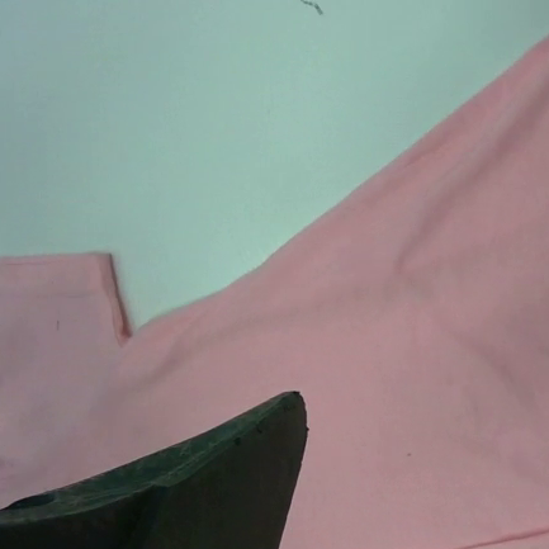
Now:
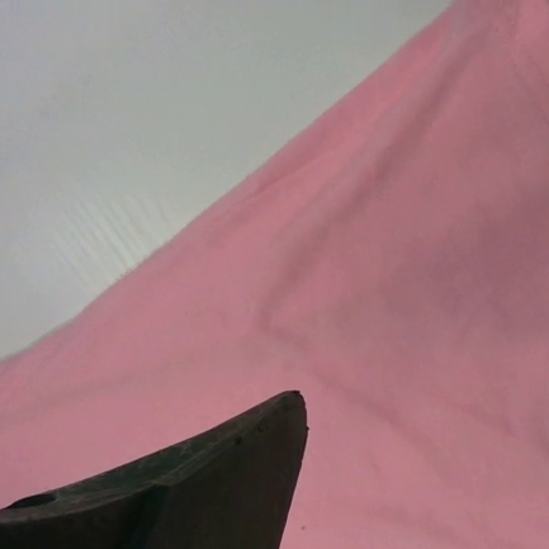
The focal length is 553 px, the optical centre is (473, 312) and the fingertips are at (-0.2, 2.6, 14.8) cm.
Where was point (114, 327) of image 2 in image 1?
[288, 270]
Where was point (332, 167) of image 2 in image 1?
[465, 145]
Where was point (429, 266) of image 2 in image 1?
[536, 228]
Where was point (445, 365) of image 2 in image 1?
[543, 315]
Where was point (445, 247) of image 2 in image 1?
out of view
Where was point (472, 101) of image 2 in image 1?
out of view
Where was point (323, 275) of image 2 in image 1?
[450, 231]
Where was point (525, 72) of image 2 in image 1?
out of view
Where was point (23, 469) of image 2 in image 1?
[209, 385]
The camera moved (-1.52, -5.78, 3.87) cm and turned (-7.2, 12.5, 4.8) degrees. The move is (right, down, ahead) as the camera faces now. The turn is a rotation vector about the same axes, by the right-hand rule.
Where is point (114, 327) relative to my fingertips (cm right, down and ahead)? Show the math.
Match in image 1: (288, 270)
Lens distortion: small
With the camera's turn undone = (288, 270) rotated by (7.2, -12.5, -4.8) degrees = (130, 214)
Parallax in y = 214 - 327 = -113 px
Pixels from centre = 214 - 312 = -98 px
Depth = (focal length * move down - pixels from centre * move ahead) / parallax = (553 * (-5.78) - (-98) * 3.87) / (-113) = (-3196.34 - (-379.26)) / (-113) = -2817.08 / (-113) = 24.9 cm
Right of the camera ≈ -16.3 cm
Down from the camera ≈ 0.7 cm
From the fingertips = (right, down, depth) - fingertips = (-16.3, 0.7, 24.9) - (-0.2, 2.6, 14.8) = (-16.1, -1.9, 10.1) cm
Between the fingers? no
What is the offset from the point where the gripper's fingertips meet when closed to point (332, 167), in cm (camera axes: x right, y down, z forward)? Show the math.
Match in image 1: (465, 145)
Lens distortion: small
With the camera's turn undone = (465, 145) rotated by (7.2, -12.5, -4.8) degrees = (320, 66)
Parallax in y = 66 - 167 = -101 px
Pixels from centre = 66 - 312 = -246 px
Depth = (focal length * move down - pixels from centre * move ahead) / parallax = (553 * (-5.78) - (-246) * 3.87) / (-101) = (-3196.34 - (-952.02)) / (-101) = -2244.32 / (-101) = 22.2 cm
Right of the camera = (x - centre x) * depth / focal length = (332 - 473) * 22.2 / 553 = -5.7 cm
Down from the camera = (y - centre y) * depth / focal length = (167 - 312) * 22.2 / 553 = -5.8 cm
From the fingertips = (right, down, depth) - fingertips = (-5.7, -5.8, 22.2) - (-0.2, 2.6, 14.8) = (-5.5, -8.4, 7.4) cm
Between the fingers? no
